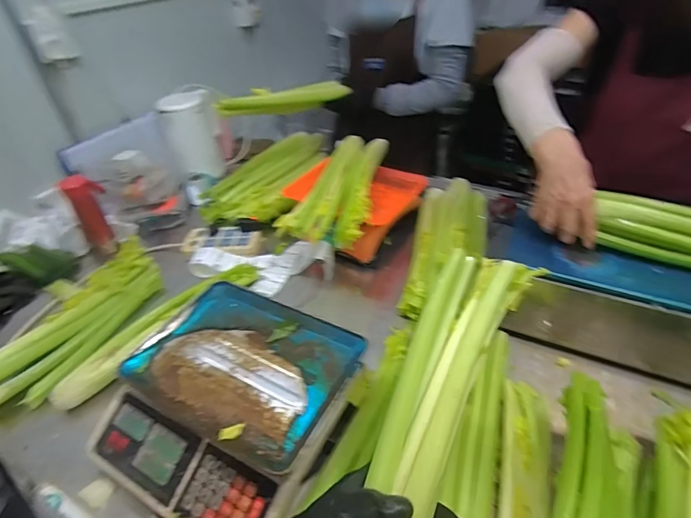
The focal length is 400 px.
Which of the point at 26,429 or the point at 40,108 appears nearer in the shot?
the point at 26,429

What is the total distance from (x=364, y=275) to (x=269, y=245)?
28.9cm

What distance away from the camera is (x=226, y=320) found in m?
0.693

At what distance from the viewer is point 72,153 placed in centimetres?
101.2

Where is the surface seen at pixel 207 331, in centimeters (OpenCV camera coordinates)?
(-23.2, 12.2, 66.5)

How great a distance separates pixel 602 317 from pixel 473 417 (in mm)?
333

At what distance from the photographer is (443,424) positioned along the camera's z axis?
1.169ft

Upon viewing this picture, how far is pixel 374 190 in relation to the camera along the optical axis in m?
0.967

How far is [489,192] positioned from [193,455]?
93.9cm

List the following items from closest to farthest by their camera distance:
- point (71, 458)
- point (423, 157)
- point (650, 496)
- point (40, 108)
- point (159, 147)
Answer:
point (650, 496) → point (71, 458) → point (40, 108) → point (159, 147) → point (423, 157)

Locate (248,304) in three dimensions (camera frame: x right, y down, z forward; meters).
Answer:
(-0.173, 0.081, 0.712)

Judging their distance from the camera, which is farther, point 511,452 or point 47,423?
point 47,423

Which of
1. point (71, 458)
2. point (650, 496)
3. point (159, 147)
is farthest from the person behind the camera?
point (159, 147)

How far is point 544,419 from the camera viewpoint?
587 mm

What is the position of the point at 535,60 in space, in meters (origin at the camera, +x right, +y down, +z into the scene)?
(0.327, -0.342, 0.684)

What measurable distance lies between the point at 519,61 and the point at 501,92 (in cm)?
5.6

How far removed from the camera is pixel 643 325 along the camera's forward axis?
705mm

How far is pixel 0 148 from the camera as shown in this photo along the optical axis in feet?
3.053

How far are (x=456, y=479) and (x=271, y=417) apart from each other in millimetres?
257

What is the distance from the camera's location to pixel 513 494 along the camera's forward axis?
50.4 centimetres

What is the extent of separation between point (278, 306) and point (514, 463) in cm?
43.0

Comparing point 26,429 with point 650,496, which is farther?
point 26,429

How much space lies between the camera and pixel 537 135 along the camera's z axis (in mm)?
659
